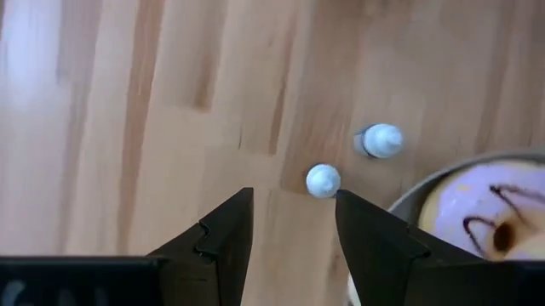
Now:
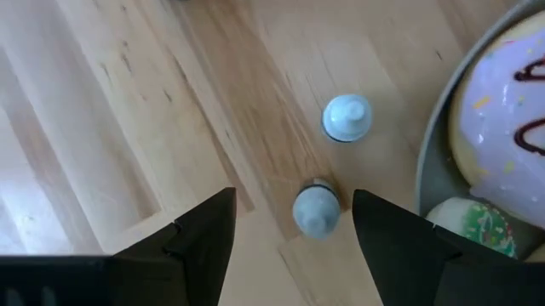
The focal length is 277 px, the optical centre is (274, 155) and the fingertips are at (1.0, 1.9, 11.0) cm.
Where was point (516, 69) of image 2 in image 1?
[494, 183]
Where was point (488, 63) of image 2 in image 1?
[483, 170]
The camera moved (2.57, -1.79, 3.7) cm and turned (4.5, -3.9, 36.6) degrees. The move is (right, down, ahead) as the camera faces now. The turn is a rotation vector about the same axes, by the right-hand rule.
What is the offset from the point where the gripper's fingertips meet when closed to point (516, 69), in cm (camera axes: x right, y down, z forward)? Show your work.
Same point in image 1: (494, 183)
Lens distortion: small, but there's too little parallax to triangulate reliably
Depth by eye ≈ 9.3 cm
Right of the camera = (x − centre x) × depth / focal length = (516 − 274) × 9.3 / 277 = 8.1 cm
Down from the camera = (y − centre y) × depth / focal length = (69 − 155) × 9.3 / 277 = -2.9 cm
Offset = (right, down, depth) − fingertips = (8.1, -2.9, 9.3) − (1.0, 1.9, 11.0) = (7.1, -4.8, -1.7) cm
Between the fingers? no
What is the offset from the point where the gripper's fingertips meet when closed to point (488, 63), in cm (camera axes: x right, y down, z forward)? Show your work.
Same point in image 1: (483, 170)
Lens distortion: small
Corrected for the turn = (483, 170) rotated by (-4.5, 3.9, -36.6) degrees = (483, 52)
Disparity in y = 52 − 63 = -11 px
Pixels from centre = 52 − 155 = -103 px
Depth = (focal length × move down − pixels from centre × move ahead) / disparity = (277 × (-1.79) − (-103) × 3.7) / (-11) = (-495.83 − (-381.1)) / (-11) = -114.73 / (-11) = 10.4 cm
Right of the camera = (x − centre x) × depth / focal length = (488 − 274) × 10.4 / 277 = 8.0 cm
Down from the camera = (y − centre y) × depth / focal length = (63 − 155) × 10.4 / 277 = -3.5 cm
Offset = (right, down, depth) − fingertips = (8.0, -3.5, 10.4) − (1.0, 1.9, 11.0) = (7.0, -5.4, -0.6) cm
Between the fingers? no
